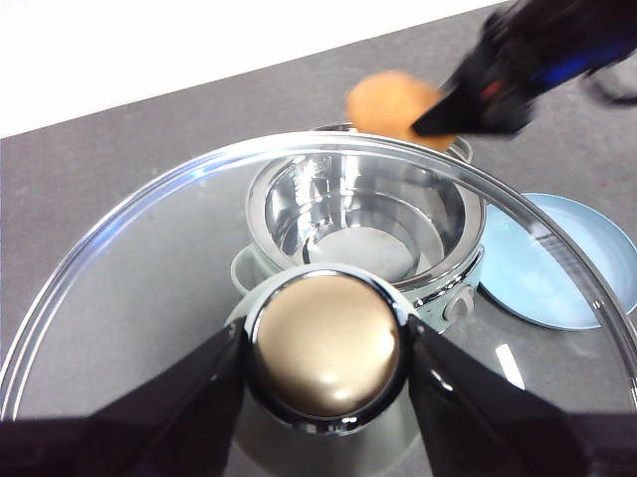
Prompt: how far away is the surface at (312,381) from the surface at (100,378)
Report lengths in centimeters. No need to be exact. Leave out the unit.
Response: 46

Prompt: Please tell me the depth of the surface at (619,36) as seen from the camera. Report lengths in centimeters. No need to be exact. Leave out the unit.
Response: 30

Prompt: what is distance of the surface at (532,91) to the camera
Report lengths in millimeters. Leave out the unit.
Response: 335

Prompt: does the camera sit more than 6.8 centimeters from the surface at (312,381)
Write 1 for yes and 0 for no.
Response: 1

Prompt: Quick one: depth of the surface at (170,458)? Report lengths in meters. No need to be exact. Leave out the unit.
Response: 0.08

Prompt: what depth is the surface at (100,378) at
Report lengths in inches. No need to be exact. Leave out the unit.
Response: 19

